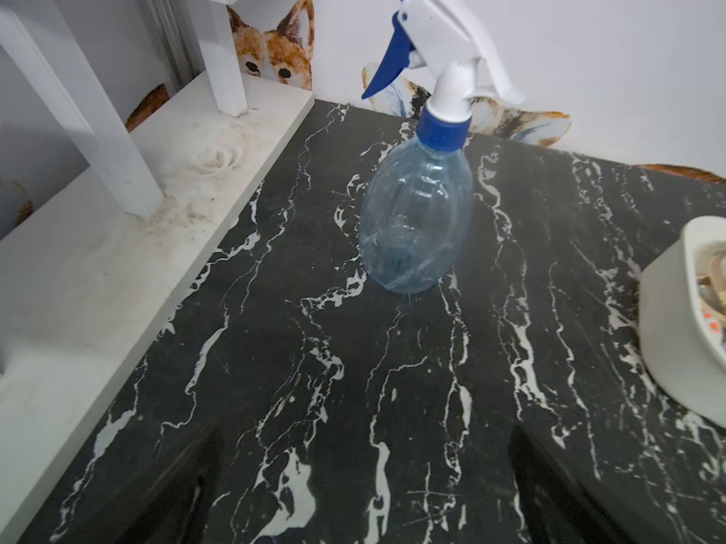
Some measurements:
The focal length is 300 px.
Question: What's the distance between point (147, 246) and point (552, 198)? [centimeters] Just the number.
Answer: 41.9

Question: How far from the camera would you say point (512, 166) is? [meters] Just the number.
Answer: 0.380

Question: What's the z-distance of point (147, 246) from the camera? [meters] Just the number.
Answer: 0.257

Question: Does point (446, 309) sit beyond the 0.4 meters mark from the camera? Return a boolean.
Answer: false

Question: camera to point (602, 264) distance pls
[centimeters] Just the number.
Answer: 30.7

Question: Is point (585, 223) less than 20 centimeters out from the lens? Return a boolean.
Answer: false

